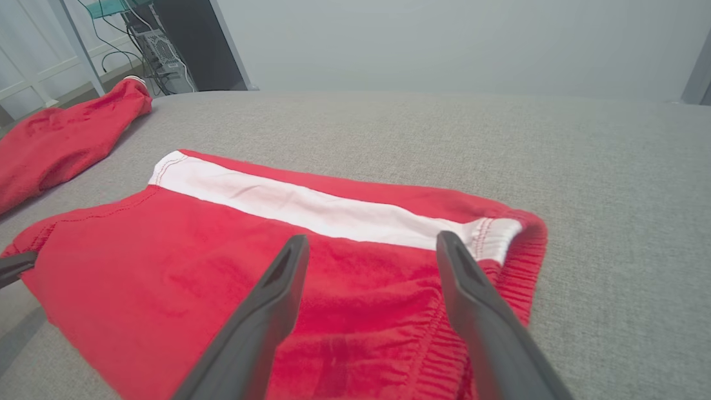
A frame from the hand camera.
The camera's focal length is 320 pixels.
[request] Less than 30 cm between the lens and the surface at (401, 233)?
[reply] yes
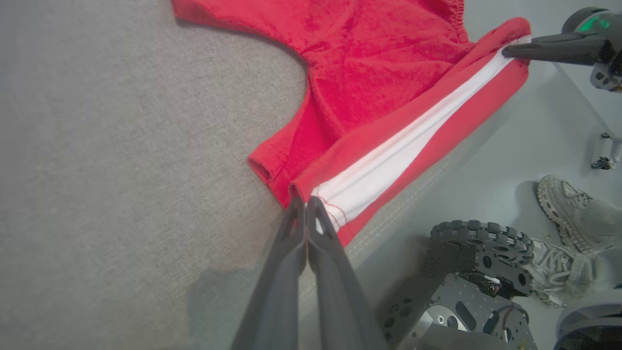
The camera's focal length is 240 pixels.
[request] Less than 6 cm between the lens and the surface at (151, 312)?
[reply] no
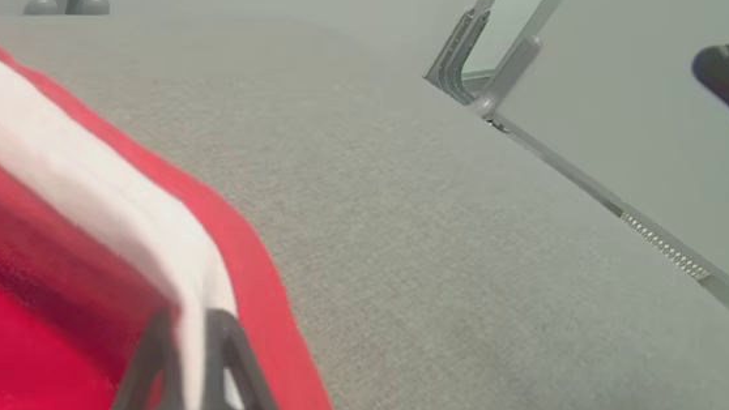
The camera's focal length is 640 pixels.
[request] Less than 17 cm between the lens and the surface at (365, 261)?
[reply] no
